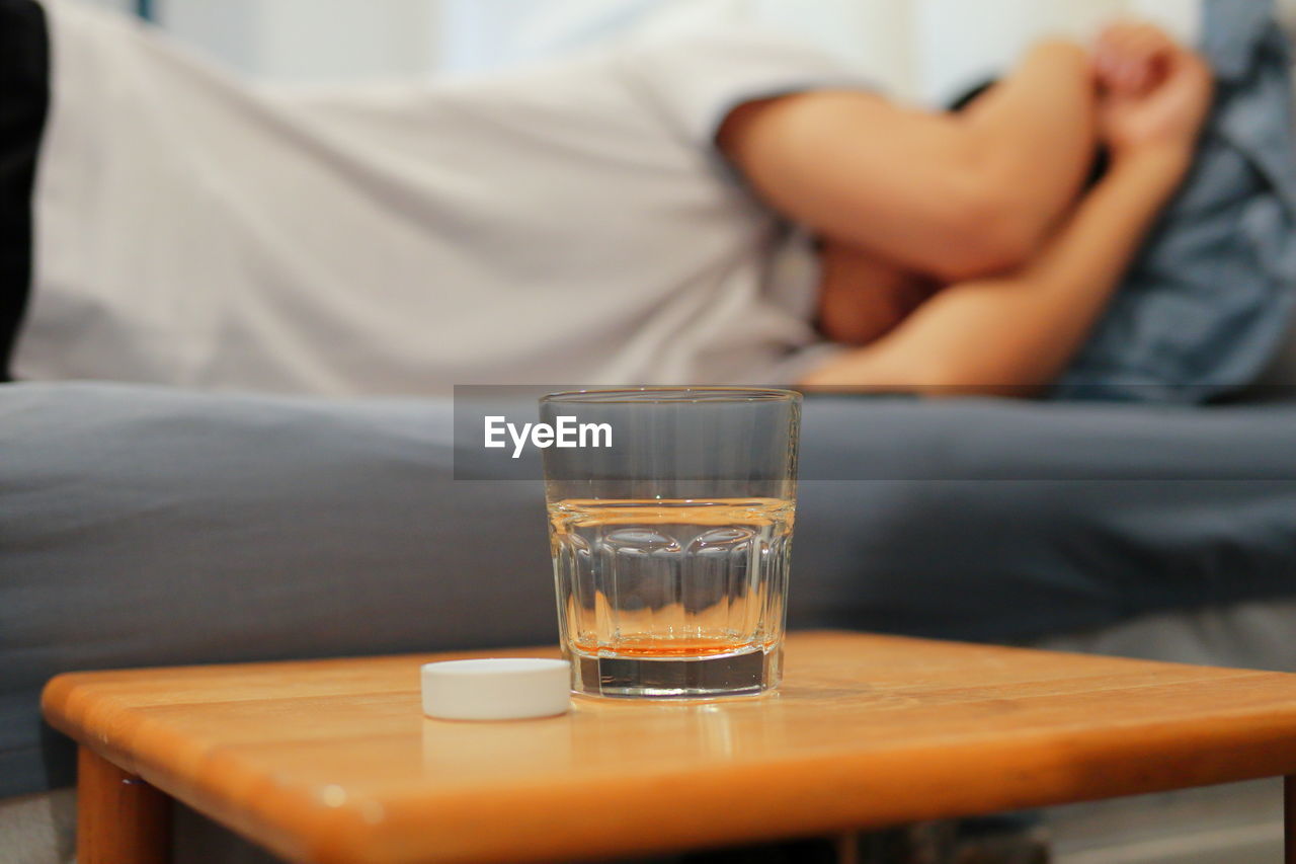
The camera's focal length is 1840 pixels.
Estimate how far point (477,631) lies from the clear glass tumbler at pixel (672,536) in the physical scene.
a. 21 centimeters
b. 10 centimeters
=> a. 21 centimeters
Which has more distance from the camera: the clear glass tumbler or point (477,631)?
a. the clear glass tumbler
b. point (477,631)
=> b. point (477,631)
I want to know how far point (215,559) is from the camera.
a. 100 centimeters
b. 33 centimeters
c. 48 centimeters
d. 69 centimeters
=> d. 69 centimeters
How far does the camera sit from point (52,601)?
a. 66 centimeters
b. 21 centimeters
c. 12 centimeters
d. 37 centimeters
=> a. 66 centimeters
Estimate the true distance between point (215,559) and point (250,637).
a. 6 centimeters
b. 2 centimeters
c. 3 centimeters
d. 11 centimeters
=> c. 3 centimeters
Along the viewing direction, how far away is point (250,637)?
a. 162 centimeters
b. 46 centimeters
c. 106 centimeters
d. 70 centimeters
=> d. 70 centimeters
